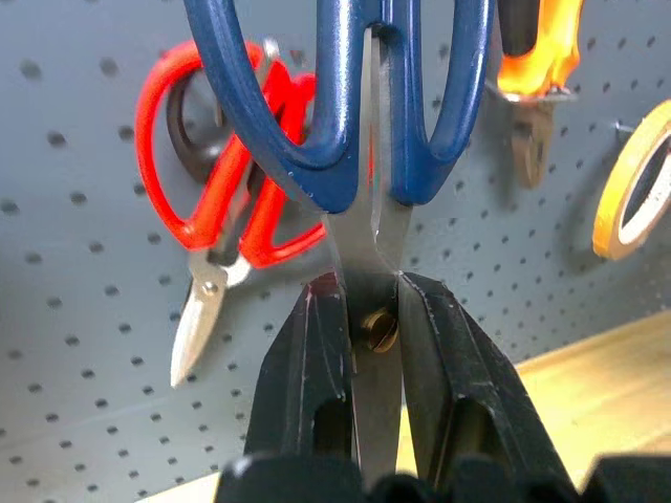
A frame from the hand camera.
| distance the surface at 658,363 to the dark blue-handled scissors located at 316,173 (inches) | 17 |
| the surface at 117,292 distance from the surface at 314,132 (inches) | 6 |
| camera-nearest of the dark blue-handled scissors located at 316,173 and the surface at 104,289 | dark blue-handled scissors located at 316,173 |
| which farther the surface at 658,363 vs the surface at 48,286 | surface at 658,363 |
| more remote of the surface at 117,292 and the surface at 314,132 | surface at 117,292 |
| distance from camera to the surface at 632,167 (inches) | 10 |
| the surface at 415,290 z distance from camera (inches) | 4 |
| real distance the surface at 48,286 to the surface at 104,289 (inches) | 1 |
